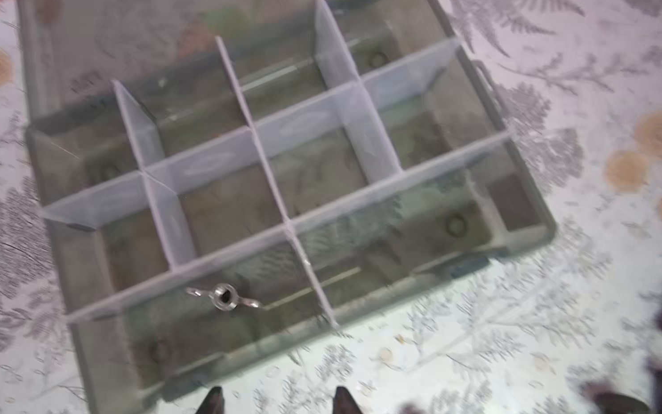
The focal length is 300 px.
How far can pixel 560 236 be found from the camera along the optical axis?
254 millimetres

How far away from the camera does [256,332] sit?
211 mm

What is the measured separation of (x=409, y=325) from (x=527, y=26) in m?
0.251

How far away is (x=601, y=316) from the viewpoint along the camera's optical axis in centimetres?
24.4

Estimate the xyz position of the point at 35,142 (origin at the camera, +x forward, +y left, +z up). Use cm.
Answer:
(18.1, 20.6, 4.3)

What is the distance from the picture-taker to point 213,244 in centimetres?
22.1

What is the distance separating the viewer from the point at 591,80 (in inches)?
11.26

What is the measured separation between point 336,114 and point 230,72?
0.259 ft

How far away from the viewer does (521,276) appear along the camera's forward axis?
0.801 ft

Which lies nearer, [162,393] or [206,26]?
[162,393]

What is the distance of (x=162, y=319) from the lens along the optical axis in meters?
0.204

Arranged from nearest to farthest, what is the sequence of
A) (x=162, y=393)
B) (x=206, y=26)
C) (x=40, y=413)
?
(x=162, y=393), (x=40, y=413), (x=206, y=26)

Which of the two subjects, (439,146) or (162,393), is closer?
(162,393)

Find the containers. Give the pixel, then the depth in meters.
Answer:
(305,122), 0.217 meters

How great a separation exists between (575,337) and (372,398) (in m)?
0.150

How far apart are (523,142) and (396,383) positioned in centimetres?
20.0

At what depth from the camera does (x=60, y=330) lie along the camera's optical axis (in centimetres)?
19.5

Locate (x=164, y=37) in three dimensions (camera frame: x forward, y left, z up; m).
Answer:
(0.257, 0.149, 0.141)
